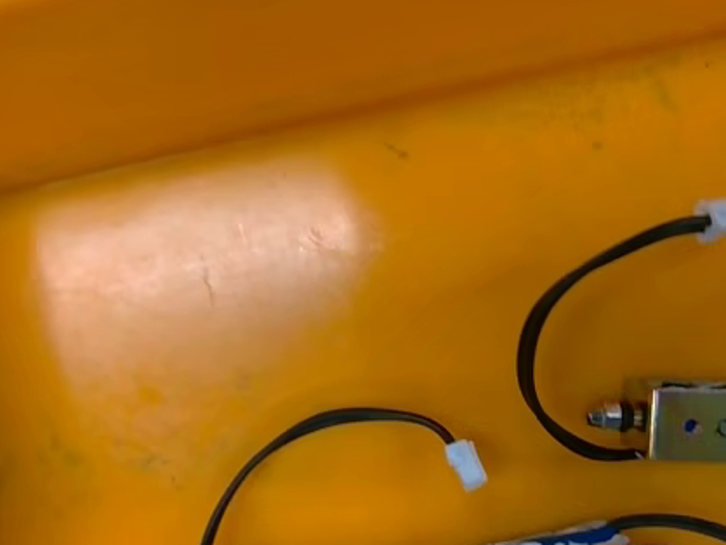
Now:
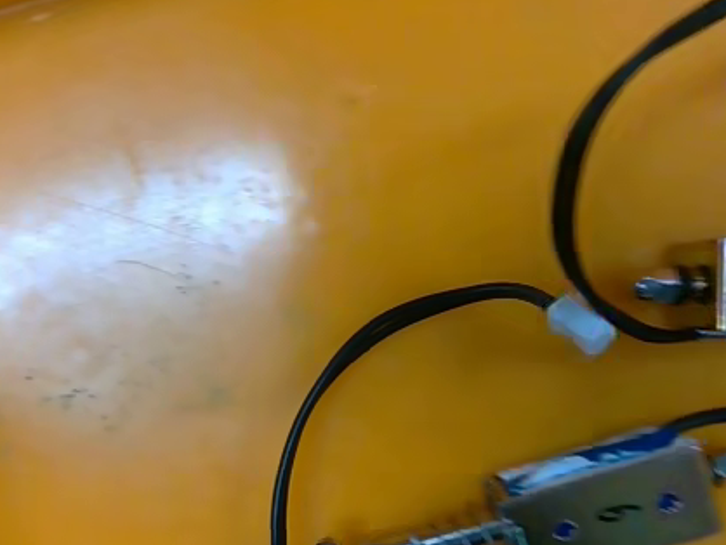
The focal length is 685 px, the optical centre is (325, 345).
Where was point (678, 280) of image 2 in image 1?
[619, 414]
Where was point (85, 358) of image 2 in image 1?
[161, 433]
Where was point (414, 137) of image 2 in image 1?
[425, 283]
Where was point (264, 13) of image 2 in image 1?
[315, 180]
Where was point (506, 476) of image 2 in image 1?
out of view
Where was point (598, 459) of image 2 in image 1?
out of view
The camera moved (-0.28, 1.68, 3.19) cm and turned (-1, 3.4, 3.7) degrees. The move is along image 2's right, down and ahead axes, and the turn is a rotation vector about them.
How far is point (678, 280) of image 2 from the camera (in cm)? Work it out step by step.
Match in image 1: (619, 414)
Lens distortion: small
Corrected for the turn = (619, 414) rotated by (1, -3.4, -3.7) degrees = (575, 383)
Shift in x = 575 - 678 = -103 px
Pixels from centre = 575 - 325 = 250 px
Depth = (focal length · move right - pixels from centre · move ahead) / shift = (685 · (-0.28) - 250 · 3.19) / (-103) = (-191.8 - 797.5) / (-103) = -989.3 / (-103) = 9.6 cm
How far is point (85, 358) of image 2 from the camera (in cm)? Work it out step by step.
Match in image 1: (161, 433)
Lens distortion: small
Corrected for the turn = (161, 433) rotated by (1, -3.4, -3.7) degrees = (124, 434)
Shift in y = 434 - 358 = 76 px
Pixels from centre = 434 - 345 = 89 px
Depth = (focal length · move down - pixels from centre · move ahead) / shift = (685 · 1.68 - 89 · 3.19) / 76 = (1150.8 - 283.91) / 76 = 866.89 / 76 = 11.4 cm
